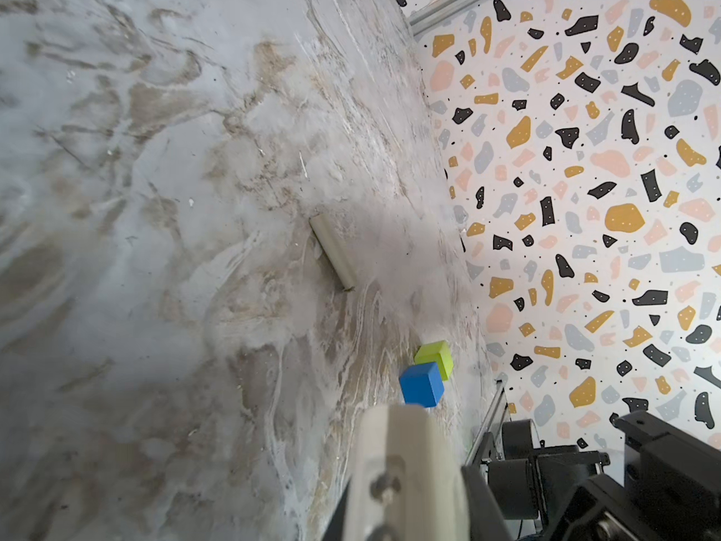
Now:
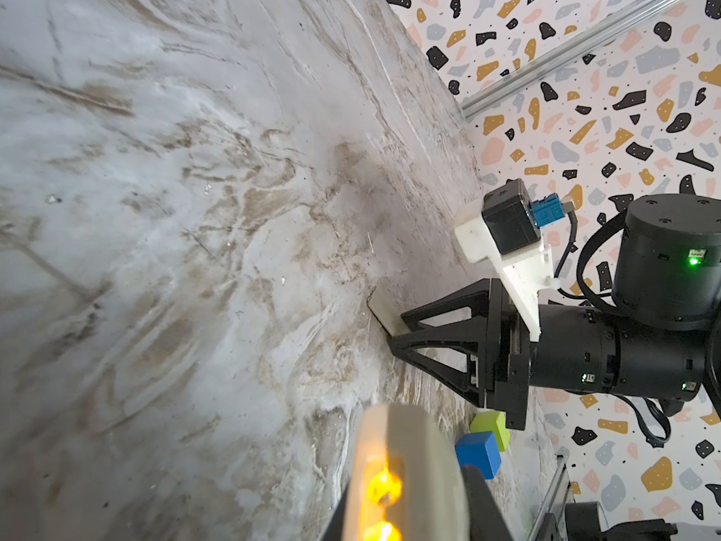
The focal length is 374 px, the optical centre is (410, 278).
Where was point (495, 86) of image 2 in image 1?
[445, 0]
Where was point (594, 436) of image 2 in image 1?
[530, 361]
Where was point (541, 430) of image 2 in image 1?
[483, 358]
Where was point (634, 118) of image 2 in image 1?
[585, 46]
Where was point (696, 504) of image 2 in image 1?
[613, 415]
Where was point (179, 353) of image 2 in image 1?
[44, 286]
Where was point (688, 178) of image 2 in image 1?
[630, 113]
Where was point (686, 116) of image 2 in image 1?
[634, 47]
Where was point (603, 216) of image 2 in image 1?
[549, 150]
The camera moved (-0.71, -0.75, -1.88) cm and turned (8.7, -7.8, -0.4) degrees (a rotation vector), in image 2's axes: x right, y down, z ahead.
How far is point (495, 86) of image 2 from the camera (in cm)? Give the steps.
Same point in image 1: (445, 0)
Lens distortion: small, but non-square pixels can throw off triangulation
Depth: about 82.8 cm
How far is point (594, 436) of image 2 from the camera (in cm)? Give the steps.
Same point in image 1: (530, 361)
Lens distortion: small, but non-square pixels can throw off triangulation
Depth: about 70.8 cm
